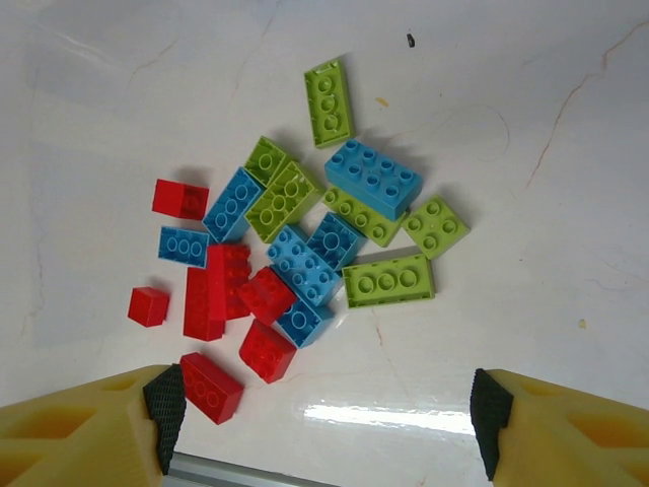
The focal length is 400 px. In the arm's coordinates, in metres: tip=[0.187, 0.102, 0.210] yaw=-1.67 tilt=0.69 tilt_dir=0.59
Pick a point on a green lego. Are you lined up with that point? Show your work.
Green lego: at (402, 279)
Going straight down, the gripper lands at: (464, 306)
Gap right in the image: about -0.041 m
Gap up in the image: about 0.018 m
Image right, in the arm's axes = (cos(yaw), sin(yaw)) = (cos(-1.67), sin(-1.67)) = (-0.099, -0.995)
Image up, in the arm's axes = (-sin(yaw), cos(yaw)) = (0.995, -0.099)
Move = gap right * image right + gap up * image up = -0.041 * (-0.099, -0.995) + 0.018 * (0.995, -0.099) = (0.022, 0.039) m
Target = tip + move = (0.187, 0.102) + (0.022, 0.039) = (0.209, 0.141) m
Length of the move = sqrt(0.022^2 + 0.039^2) = 0.045 m
Lined up (within 0.02 m)? 0.045 >= 0.02, so no
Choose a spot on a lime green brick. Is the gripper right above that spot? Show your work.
Lime green brick: at (436, 228)
Going straight down, the gripper lands at: (464, 306)
Gap right in the image: about -0.014 m
Gap up in the image: about 0.052 m
Image right, in the arm's axes = (cos(yaw), sin(yaw)) = (cos(-1.67), sin(-1.67)) = (-0.099, -0.995)
Image up, in the arm's axes = (-sin(yaw), cos(yaw)) = (0.995, -0.099)
Move = gap right * image right + gap up * image up = -0.014 * (-0.099, -0.995) + 0.052 * (0.995, -0.099) = (0.053, 0.009) m
Target = tip + move = (0.187, 0.102) + (0.053, 0.009) = (0.240, 0.111) m
Length of the move = sqrt(0.053^2 + 0.009^2) = 0.054 m
Lined up (within 0.02 m)? 0.054 >= 0.02, so no
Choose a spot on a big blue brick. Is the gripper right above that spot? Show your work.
Big blue brick: at (361, 171)
Going straight down, the gripper lands at: (464, 306)
Gap right in the image: about -0.064 m
Gap up in the image: about 0.093 m
Image right, in the arm's axes = (cos(yaw), sin(yaw)) = (cos(-1.67), sin(-1.67)) = (-0.099, -0.995)
Image up, in the arm's axes = (-sin(yaw), cos(yaw)) = (0.995, -0.099)
Move = gap right * image right + gap up * image up = -0.064 * (-0.099, -0.995) + 0.093 * (0.995, -0.099) = (0.099, 0.054) m
Target = tip + move = (0.187, 0.102) + (0.099, 0.054) = (0.286, 0.156) m
Length of the move = sqrt(0.099^2 + 0.054^2) = 0.113 m
Lined up (within 0.02 m)? 0.113 >= 0.02, so no
